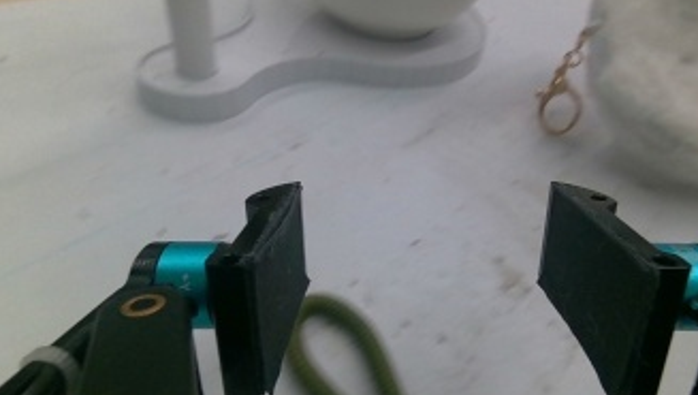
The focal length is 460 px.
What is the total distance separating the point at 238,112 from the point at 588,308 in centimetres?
20.5

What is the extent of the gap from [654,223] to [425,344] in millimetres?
150

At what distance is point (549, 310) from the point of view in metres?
0.18

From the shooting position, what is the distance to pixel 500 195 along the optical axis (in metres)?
0.23

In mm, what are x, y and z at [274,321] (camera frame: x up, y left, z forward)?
(-23, 14, 85)

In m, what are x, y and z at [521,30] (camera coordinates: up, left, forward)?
(0.145, -0.150, 0.396)

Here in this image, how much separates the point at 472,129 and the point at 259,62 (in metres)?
0.13

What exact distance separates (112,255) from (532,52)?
1.083 ft

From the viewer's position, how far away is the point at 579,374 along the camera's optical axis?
160mm

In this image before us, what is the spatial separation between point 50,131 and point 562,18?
0.42m

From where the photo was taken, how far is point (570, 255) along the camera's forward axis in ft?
0.31

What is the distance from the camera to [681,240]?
0.717ft

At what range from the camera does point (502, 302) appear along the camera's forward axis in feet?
0.59

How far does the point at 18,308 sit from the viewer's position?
6.24 inches

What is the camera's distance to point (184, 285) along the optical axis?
0.266ft

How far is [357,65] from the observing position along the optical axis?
0.927ft

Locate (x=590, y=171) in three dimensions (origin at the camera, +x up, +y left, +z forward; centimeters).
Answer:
(1.5, -13.6, 25.2)

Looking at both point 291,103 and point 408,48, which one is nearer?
point 291,103

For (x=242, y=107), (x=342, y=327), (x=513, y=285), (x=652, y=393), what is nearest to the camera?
(x=652, y=393)

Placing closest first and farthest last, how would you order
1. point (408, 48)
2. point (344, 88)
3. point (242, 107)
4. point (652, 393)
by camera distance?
point (652, 393)
point (242, 107)
point (344, 88)
point (408, 48)

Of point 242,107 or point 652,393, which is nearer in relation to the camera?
point 652,393

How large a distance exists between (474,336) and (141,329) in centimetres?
13.1

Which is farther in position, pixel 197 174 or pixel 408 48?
pixel 408 48
